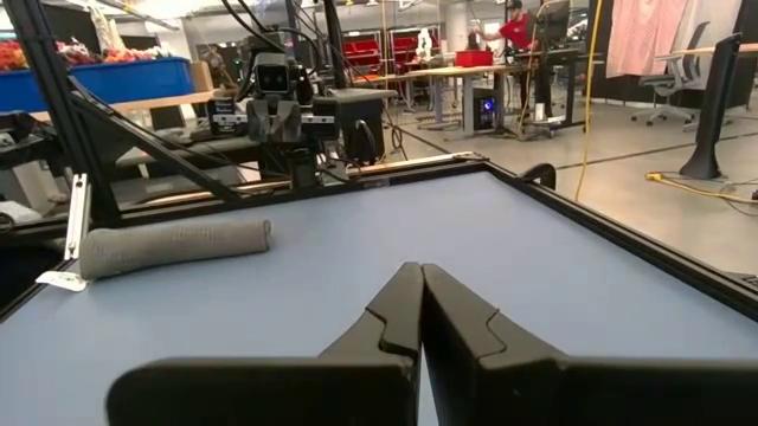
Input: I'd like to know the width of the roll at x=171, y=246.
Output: Something like 0.05 metres.
